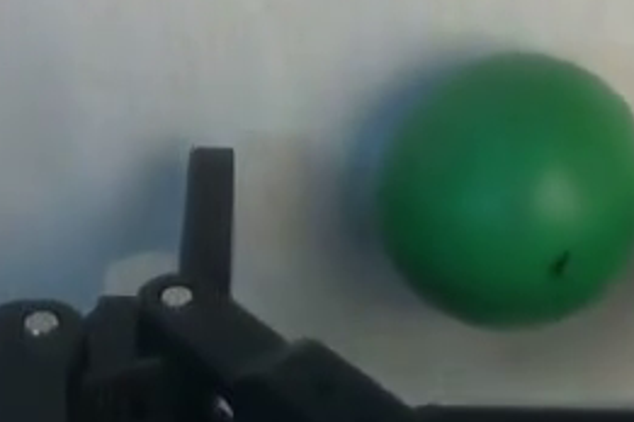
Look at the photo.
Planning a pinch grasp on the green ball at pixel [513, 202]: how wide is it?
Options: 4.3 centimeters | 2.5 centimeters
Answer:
4.3 centimeters
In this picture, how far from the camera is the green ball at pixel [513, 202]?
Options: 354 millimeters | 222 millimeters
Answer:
222 millimeters
